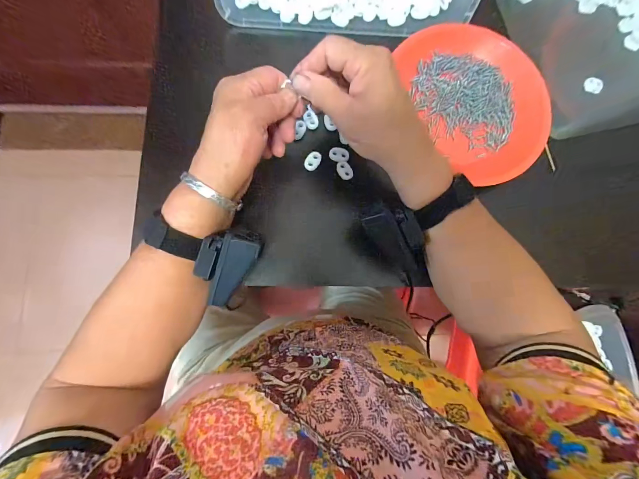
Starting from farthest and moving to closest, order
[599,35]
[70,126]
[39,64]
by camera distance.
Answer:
[70,126] → [39,64] → [599,35]

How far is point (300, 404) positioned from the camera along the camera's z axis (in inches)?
8.10

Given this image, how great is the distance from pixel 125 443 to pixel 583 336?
0.363m

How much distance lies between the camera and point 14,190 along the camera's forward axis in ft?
3.893

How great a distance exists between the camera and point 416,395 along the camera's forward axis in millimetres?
206

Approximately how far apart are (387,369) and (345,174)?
20.1 centimetres

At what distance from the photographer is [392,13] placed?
0.350m

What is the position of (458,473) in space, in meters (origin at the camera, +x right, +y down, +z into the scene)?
(0.078, 0.132, 0.162)

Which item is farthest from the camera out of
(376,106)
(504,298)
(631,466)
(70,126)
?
(70,126)

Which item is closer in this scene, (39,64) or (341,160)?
(341,160)

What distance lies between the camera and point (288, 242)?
0.349 metres

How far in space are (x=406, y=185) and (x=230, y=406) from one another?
0.223 meters

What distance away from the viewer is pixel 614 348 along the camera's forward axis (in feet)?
1.754

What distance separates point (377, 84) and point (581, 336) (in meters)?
0.265

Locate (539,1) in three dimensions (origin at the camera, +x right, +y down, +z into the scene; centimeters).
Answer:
(28.8, -31.1, 37.5)

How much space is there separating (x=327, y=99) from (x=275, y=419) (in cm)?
24.2

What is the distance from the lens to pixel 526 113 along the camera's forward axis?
1.098ft

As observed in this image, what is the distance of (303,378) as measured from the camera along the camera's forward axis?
0.753 ft

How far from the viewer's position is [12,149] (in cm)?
113.0

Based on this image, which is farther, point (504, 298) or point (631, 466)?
point (504, 298)

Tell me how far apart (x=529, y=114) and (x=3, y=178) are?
1697 millimetres

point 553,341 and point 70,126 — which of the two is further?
point 70,126

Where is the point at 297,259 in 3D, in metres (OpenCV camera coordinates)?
(-0.027, 0.025, 0.351)
